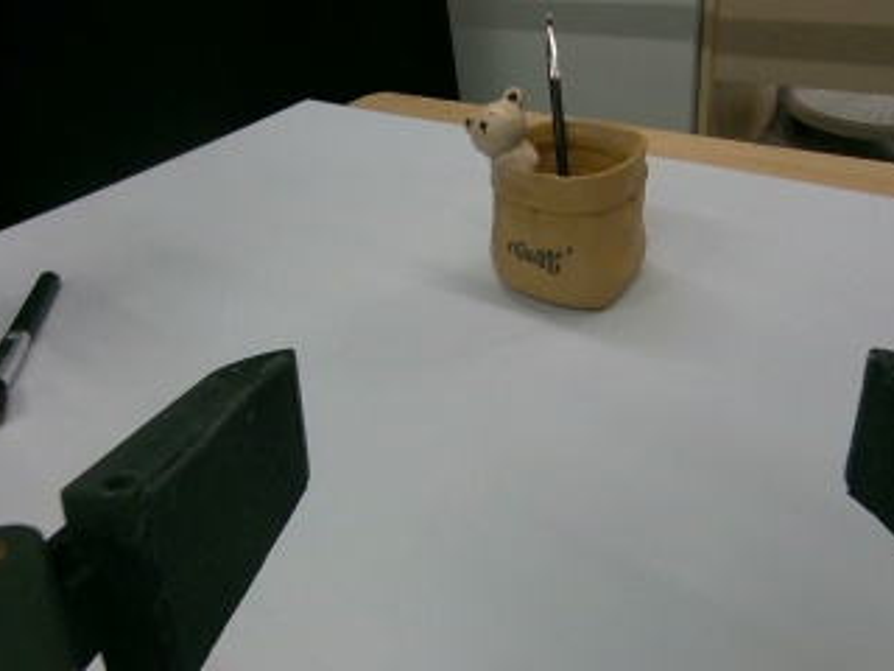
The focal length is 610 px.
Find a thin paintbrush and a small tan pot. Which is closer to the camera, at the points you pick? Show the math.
Thin paintbrush: at (554, 51), depth ≈ 32.6 cm
Small tan pot: at (568, 230), depth ≈ 28.9 cm
Depths: 28.9 < 32.6
Answer: small tan pot
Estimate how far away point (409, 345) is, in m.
0.32
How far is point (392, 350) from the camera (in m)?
0.31
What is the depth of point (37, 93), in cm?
106.3
